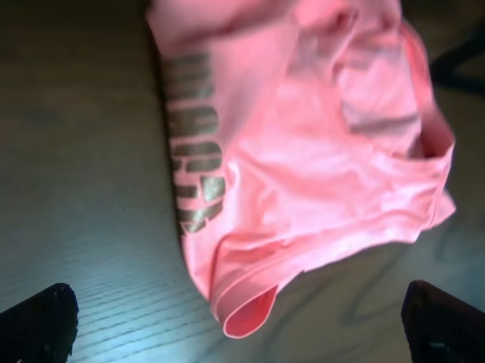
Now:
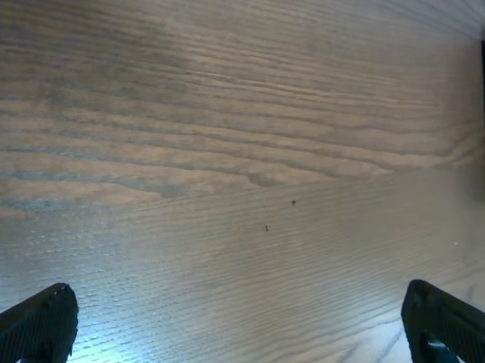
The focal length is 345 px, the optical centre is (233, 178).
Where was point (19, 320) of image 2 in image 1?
on the gripper
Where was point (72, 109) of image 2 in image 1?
out of view
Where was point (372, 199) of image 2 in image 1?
hidden
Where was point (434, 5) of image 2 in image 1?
out of view
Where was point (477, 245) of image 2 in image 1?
out of view
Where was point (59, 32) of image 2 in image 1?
out of view
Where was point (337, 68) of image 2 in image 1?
out of view
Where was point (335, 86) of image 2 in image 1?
out of view
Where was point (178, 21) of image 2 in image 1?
out of view
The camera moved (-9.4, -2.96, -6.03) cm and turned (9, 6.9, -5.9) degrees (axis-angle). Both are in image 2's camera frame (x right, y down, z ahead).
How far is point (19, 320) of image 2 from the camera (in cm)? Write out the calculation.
Same point in image 1: it moves with the camera, so can't triangulate
Depth by eye: about 7.2 cm
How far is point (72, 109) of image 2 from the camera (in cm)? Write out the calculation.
Same point in image 1: out of view, so can't triangulate
Depth by eye: about 22.4 cm
